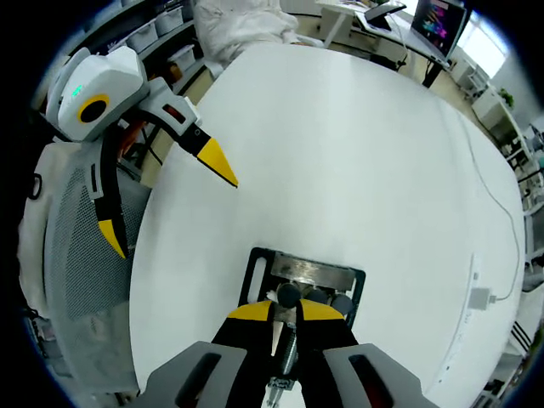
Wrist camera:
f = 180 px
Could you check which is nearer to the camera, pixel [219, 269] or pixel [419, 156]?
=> pixel [219, 269]
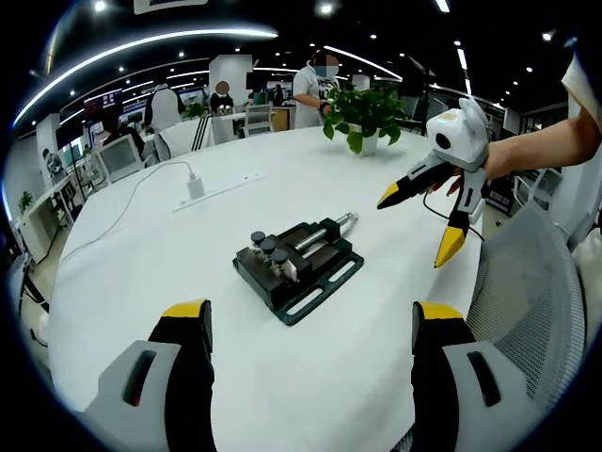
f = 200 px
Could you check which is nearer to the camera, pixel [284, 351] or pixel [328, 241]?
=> pixel [284, 351]
